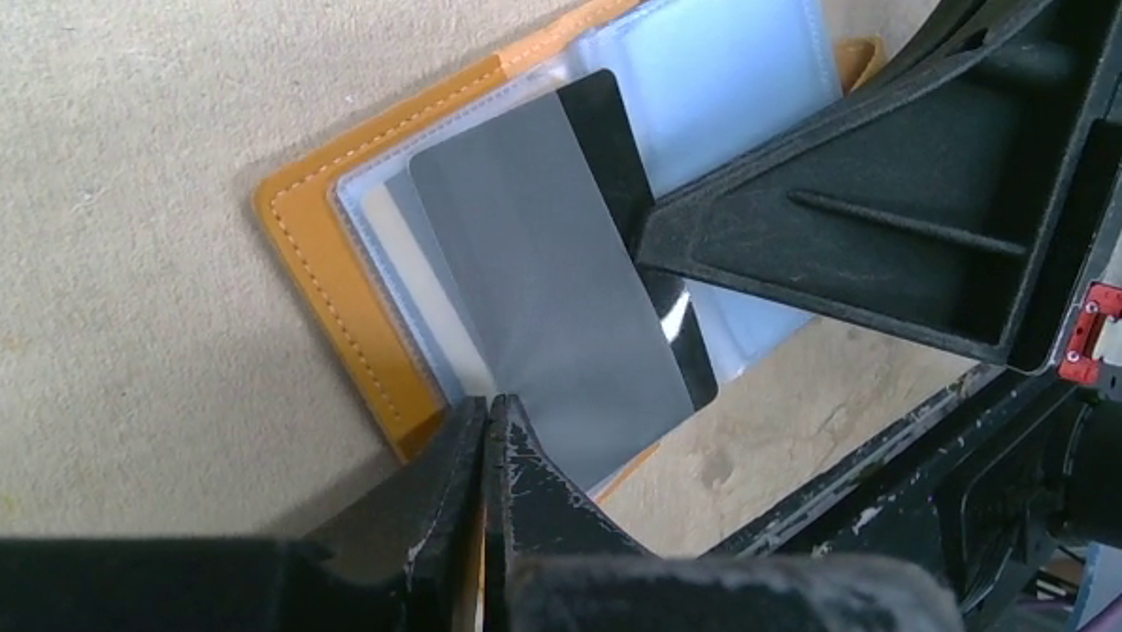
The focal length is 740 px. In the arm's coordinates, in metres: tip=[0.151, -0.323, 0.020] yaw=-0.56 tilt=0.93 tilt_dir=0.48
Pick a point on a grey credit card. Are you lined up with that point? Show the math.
Grey credit card: at (538, 283)
Going straight down, the gripper lands at: (462, 403)
Offset right in the picture ≈ 0.014 m
Offset up in the picture ≈ 0.025 m
Picture right, in the arm's axes = (cos(yaw), sin(yaw)) = (cos(-0.56), sin(-0.56)) = (0.847, -0.531)
Picture up, in the arm's axes = (-sin(yaw), cos(yaw)) = (0.531, 0.847)
Move = offset right × picture right + offset up × picture up = 0.014 × (0.847, -0.531) + 0.025 × (0.531, 0.847) = (0.025, 0.014) m
Goal = tip + move = (0.151, -0.323) + (0.025, 0.014) = (0.176, -0.309) m
Length of the move = √(0.025² + 0.014²) = 0.029 m
Lined up (within 0.02 m)? 0.029 ≥ 0.02, so no
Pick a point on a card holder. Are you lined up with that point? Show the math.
Card holder: at (319, 255)
Going straight down, the gripper lands at: (462, 403)
Offset right in the picture ≈ -0.032 m
Offset up in the picture ≈ 0.032 m
Picture right, in the arm's axes = (cos(yaw), sin(yaw)) = (cos(-0.56), sin(-0.56)) = (0.847, -0.531)
Picture up, in the arm's axes = (-sin(yaw), cos(yaw)) = (0.531, 0.847)
Move = offset right × picture right + offset up × picture up = -0.032 × (0.847, -0.531) + 0.032 × (0.531, 0.847) = (-0.010, 0.044) m
Goal = tip + move = (0.151, -0.323) + (-0.010, 0.044) = (0.141, -0.279) m
Length of the move = √((-0.010)² + 0.044²) = 0.045 m
Lined up (within 0.02 m)? 0.045 ≥ 0.02, so no
